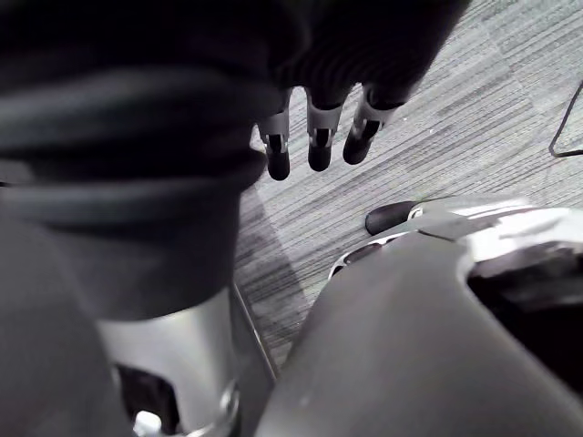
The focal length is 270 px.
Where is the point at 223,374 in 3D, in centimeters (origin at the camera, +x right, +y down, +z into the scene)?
(-1.6, 4.0, 7.7)

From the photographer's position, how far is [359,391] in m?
0.082

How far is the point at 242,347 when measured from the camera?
15.86 inches

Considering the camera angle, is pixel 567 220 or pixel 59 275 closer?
pixel 567 220

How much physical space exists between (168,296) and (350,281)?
0.118 m

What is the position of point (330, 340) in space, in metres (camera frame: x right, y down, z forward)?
(0.019, 0.045, 0.112)

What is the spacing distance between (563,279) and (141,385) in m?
0.163

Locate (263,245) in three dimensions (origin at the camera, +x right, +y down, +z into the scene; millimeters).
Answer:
(-50, 42, 724)

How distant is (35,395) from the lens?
20.6 cm

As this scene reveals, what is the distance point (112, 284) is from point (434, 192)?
0.650 meters

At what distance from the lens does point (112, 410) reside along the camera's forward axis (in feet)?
0.768

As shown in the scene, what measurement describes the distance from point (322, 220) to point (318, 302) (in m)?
0.517

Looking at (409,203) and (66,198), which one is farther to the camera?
(409,203)

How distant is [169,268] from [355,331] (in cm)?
7.7

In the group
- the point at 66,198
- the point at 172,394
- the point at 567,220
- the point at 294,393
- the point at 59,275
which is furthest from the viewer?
the point at 59,275

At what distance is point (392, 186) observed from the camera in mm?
619

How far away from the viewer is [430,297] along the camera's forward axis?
0.343 feet

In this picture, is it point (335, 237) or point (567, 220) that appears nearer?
point (567, 220)

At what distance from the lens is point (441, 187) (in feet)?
1.928

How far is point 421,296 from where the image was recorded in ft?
0.353

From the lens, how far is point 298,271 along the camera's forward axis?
69.3 centimetres

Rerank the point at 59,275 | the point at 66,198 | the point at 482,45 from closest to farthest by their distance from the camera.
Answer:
the point at 66,198
the point at 59,275
the point at 482,45
